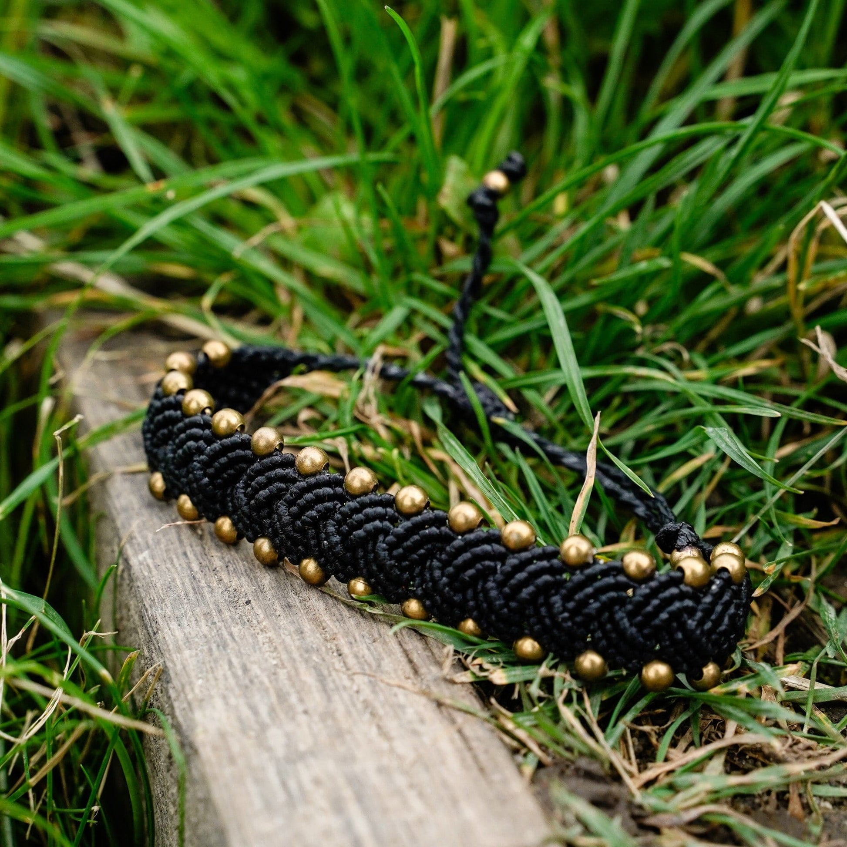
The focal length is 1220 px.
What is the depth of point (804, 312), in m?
0.16
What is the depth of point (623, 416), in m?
0.16
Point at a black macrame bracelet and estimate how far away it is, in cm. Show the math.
Position in the image: (439, 539)
Opposite edges: (155, 399), (739, 636)
Size in pixels = sqrt((739 - 155)^2 + (636 - 399)^2) = 630 px
Real size: about 6.8 cm
Depth = focal length * real size / size in pixels = 1220 * 6.8 / 630 = 13.2 cm
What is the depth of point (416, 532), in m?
0.13
